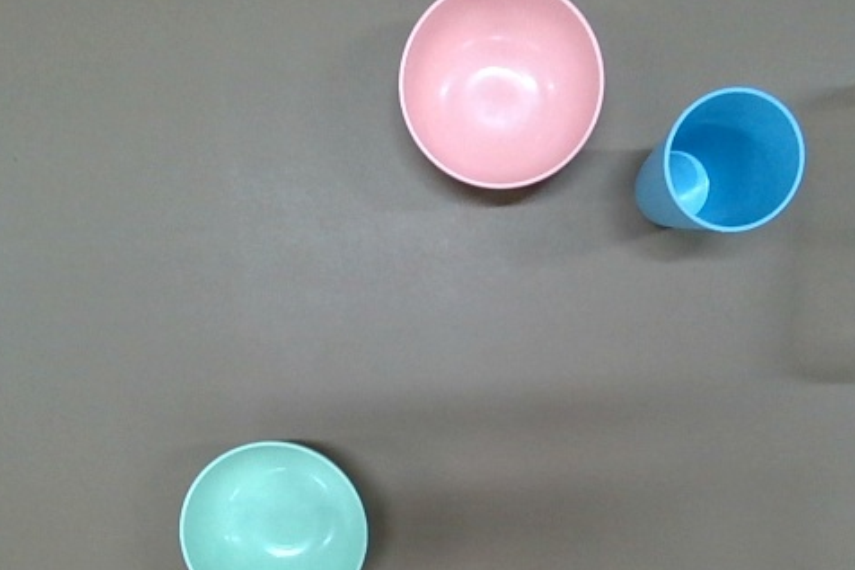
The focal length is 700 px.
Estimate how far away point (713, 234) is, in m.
0.518
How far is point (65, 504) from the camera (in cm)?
55.5
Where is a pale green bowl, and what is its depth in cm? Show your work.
Location: (272, 522)
Opposite edges: (180, 532), (367, 532)
Apparent size = 367 - 180 = 187 px
Real size: about 13.7 cm
Depth = focal length * real size / apparent size = 700 * 13.7 / 187 = 51.3 cm
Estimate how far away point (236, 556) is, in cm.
54.0
